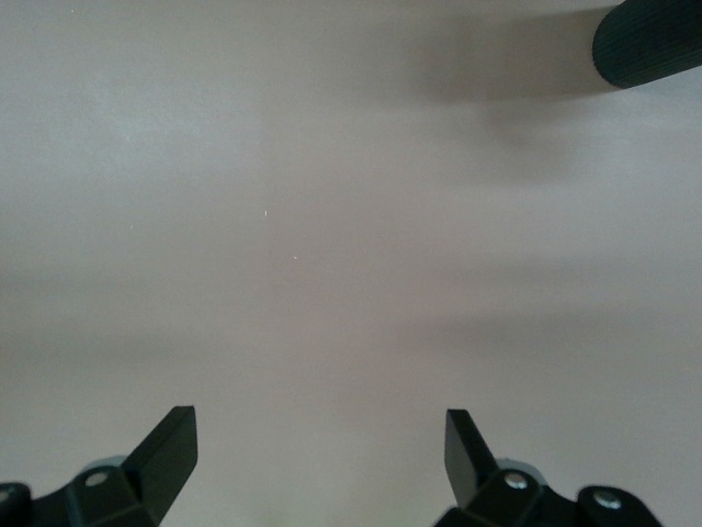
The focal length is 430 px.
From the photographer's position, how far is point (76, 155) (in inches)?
20.44

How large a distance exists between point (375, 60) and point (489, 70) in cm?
13.8

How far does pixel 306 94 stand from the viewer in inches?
20.11

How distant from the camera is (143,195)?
0.531m

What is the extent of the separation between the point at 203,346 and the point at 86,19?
0.419 metres

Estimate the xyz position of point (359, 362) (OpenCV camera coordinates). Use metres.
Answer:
(0.007, 0.134, 0.584)

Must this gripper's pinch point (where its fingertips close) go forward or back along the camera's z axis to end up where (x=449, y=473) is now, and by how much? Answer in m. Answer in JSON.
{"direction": "back", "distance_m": 0.023}

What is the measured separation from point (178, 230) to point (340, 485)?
1.417 feet

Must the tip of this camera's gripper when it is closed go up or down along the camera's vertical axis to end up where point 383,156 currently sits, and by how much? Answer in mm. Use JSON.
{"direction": "up", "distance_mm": 195}

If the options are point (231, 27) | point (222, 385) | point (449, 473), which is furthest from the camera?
point (222, 385)

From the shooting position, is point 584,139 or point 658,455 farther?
point 658,455

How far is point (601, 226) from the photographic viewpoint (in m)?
0.551

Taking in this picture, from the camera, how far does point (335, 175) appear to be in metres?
0.531

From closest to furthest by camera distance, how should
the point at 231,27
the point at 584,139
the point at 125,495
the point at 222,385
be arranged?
the point at 125,495 → the point at 231,27 → the point at 584,139 → the point at 222,385

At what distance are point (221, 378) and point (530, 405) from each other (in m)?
0.438

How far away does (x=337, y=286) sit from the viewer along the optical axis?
560 mm

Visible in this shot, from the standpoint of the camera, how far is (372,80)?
50.9cm

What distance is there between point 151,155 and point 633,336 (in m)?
0.682

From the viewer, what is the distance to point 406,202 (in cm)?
54.0

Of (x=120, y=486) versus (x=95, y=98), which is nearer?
(x=120, y=486)

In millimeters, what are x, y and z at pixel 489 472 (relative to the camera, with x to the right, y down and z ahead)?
(37, 56, 113)

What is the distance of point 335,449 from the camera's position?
2.006ft

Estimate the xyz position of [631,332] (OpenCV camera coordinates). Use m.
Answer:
(0.384, 0.093, 0.582)

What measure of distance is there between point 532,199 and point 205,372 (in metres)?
0.493

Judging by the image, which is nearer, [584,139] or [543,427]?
[584,139]

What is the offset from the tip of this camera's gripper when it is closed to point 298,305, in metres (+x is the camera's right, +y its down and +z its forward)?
(-0.062, -0.006, 0.401)

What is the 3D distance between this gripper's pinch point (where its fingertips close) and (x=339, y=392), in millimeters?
444
